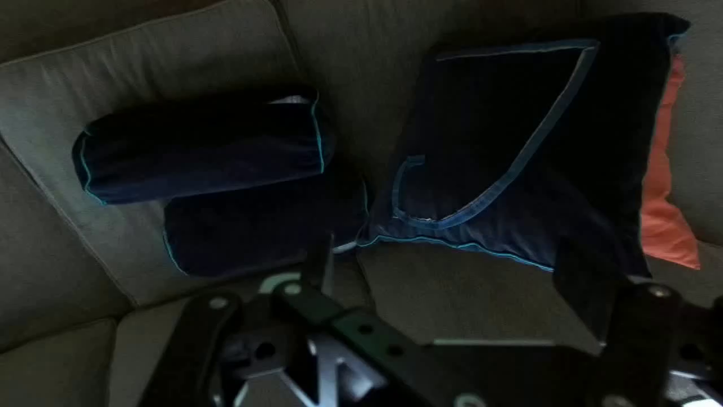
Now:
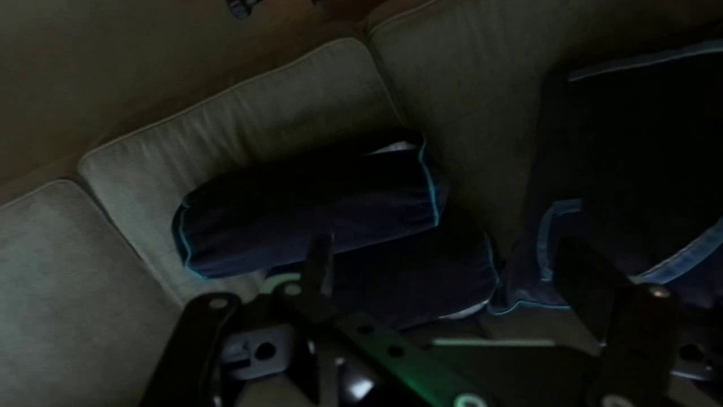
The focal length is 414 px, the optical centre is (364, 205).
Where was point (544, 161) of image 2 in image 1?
[409, 125]
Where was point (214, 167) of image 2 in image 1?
[118, 100]
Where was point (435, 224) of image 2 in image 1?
[320, 171]
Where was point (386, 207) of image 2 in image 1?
[278, 152]
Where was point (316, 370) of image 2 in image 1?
on the gripper
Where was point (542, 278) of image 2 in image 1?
[393, 216]
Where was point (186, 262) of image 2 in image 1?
[86, 186]
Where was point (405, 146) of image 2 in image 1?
[300, 99]
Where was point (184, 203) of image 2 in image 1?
[86, 131]
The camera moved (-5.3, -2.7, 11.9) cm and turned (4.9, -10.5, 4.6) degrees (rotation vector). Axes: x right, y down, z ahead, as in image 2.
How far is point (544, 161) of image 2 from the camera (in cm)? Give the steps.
Same point in image 1: (409, 125)
Lens distortion: small
Without the rotation = (409, 125) rotated by (-4.9, 10.5, -4.6) degrees = (482, 153)
Parallax in x = 482 − 544 = -62 px
Pixels from centre = 482 − 364 = 118 px
Depth = (focal length × move right − pixels from centre × move ahead) ÷ parallax = (414 × (-5.3) − 118 × 11.9) ÷ (-62) = (-2194.2 − 1404.2) ÷ (-62) = -3598.4 ÷ (-62) = 58.0 cm
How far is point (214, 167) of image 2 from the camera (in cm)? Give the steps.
Same point in image 1: (118, 100)
Lens distortion: small
Without the rotation = (118, 100) rotated by (-4.9, 10.5, -4.6) degrees = (209, 159)
Parallax in y = 159 − 167 = -8 px, too small to triangulate
Estimated depth ≈ 73.2 cm
